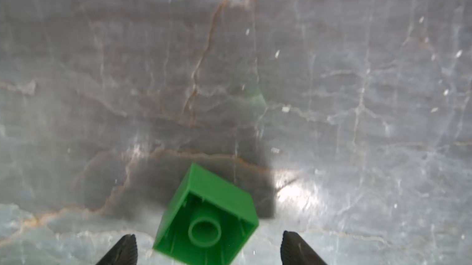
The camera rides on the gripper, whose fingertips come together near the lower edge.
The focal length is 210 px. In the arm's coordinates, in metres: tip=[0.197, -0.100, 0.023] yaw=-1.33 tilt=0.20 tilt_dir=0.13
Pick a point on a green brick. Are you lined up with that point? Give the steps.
Green brick: at (205, 221)
Spot straight below the gripper: (209, 248)
Gap right in the image ≈ -0.002 m
Gap up in the image ≈ 0.015 m
Image right, in the arm's axes = (cos(yaw), sin(yaw)) = (cos(-1.33), sin(-1.33)) = (0.238, -0.971)
Image up, in the arm's axes = (-sin(yaw), cos(yaw)) = (0.971, 0.238)
Move = gap right × image right + gap up × image up = -0.002 × (0.238, -0.971) + 0.015 × (0.971, 0.238) = (0.014, 0.006) m
Goal = tip + move = (0.197, -0.100) + (0.014, 0.006) = (0.211, -0.094) m
Length of the move = √(0.014² + 0.006²) = 0.015 m
Lined up (within 0.02 m)? 0.015 < 0.02, so yes
